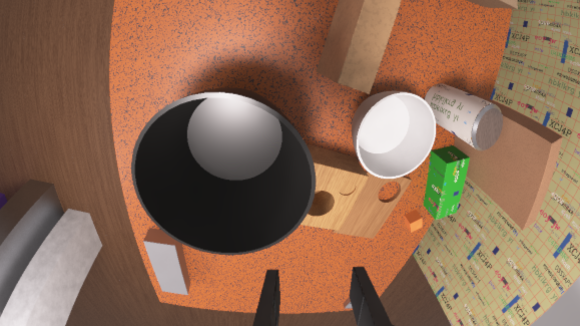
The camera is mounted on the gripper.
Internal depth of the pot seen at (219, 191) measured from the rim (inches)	5.1
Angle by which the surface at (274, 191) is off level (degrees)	81
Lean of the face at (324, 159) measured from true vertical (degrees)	1
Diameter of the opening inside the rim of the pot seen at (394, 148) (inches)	4.8
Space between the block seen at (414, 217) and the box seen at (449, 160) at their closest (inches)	0.7
